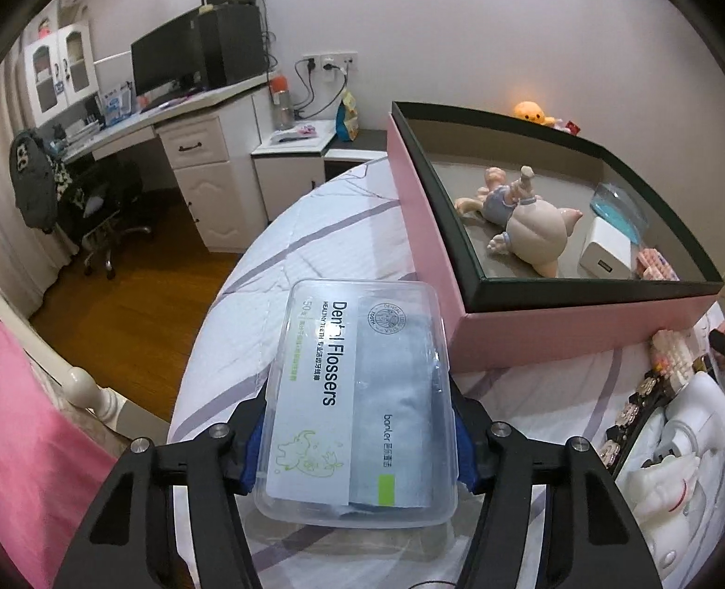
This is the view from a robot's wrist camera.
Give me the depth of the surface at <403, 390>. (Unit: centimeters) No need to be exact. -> It's 8 centimeters away.
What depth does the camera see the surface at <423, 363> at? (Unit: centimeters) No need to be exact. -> 9 centimeters from the camera.
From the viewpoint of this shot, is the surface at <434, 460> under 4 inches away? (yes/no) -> yes
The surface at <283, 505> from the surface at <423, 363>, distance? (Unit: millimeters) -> About 62 millimeters apart.
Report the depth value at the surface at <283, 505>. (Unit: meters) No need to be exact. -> Roughly 0.06 meters.
